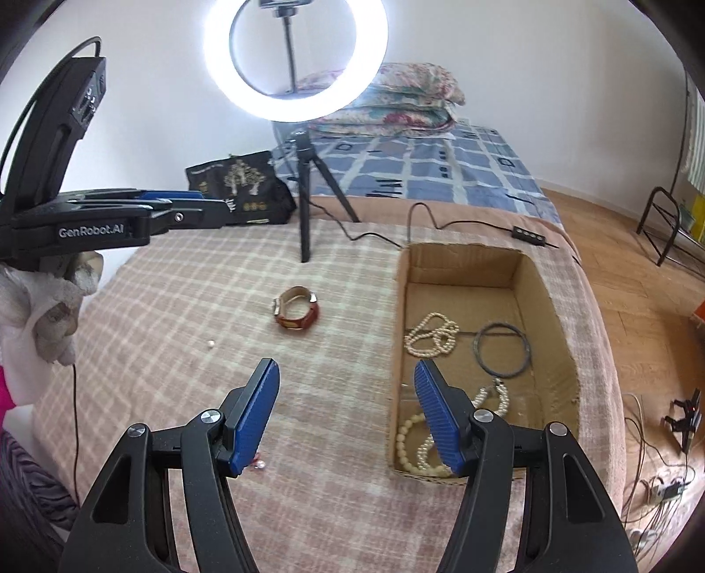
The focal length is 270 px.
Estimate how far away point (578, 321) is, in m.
0.271
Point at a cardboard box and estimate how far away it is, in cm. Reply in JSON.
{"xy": [478, 285], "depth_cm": 33.5}
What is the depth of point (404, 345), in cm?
29.1
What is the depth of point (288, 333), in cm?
32.7
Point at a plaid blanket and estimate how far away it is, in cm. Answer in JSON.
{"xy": [326, 506], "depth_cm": 18.6}
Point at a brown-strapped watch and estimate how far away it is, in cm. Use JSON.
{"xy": [302, 323], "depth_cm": 32.2}
